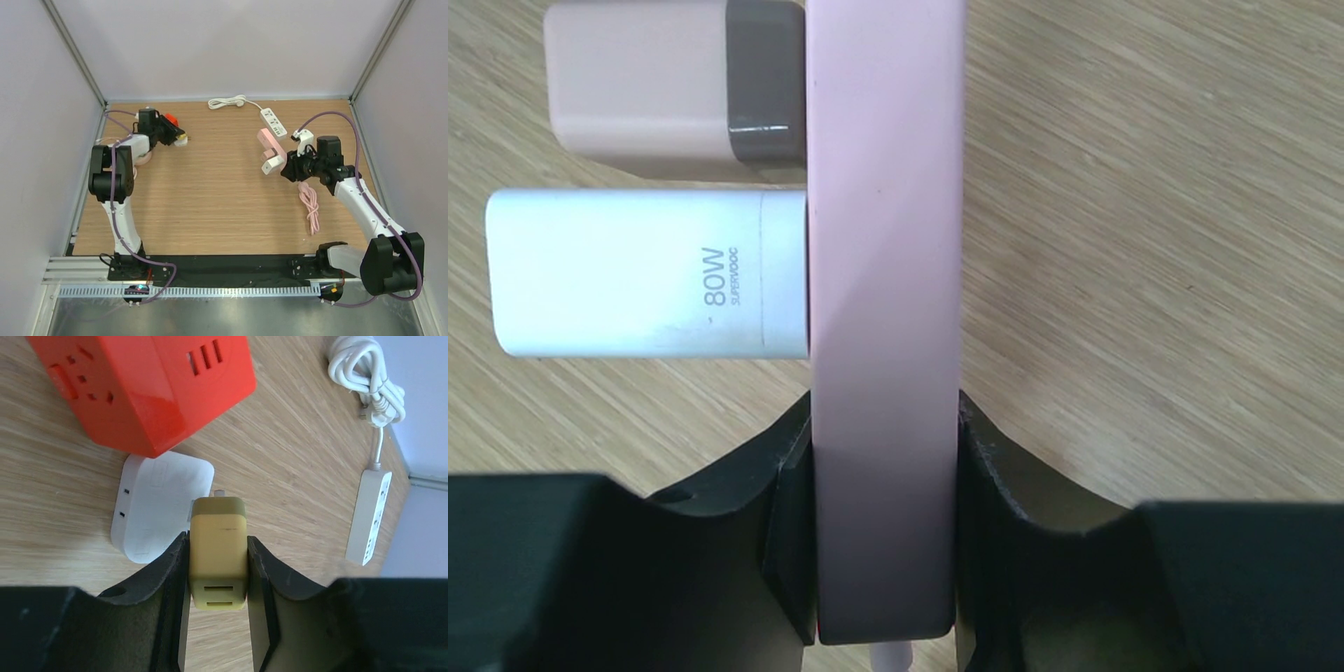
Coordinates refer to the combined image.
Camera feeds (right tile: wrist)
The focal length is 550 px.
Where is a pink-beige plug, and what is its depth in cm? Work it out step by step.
Location: (659, 97)
Edges: (549, 89), (804, 89)
Size in pixels = 804 - 549 = 255 px
Real size ≈ 4.3 cm
Distance = focal length * real size / size in pixels = 550 * 4.3 / 255 = 9.3 cm
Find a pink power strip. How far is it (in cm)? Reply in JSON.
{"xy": [883, 252], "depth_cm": 9.4}
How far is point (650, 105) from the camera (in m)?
0.091
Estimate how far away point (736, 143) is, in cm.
9.2
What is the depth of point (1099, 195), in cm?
25.2
